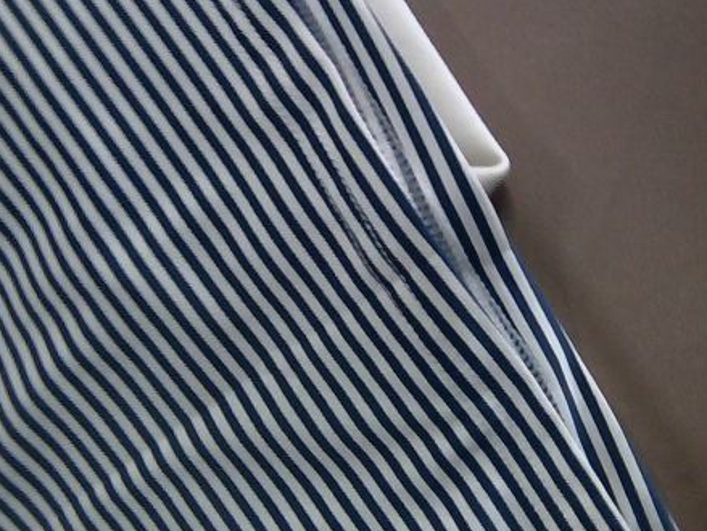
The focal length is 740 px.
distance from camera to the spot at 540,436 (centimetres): 21
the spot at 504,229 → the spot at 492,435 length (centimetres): 6
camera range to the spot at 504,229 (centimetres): 22
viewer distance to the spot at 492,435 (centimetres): 22
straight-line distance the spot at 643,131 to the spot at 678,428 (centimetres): 9
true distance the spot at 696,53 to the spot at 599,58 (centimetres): 3
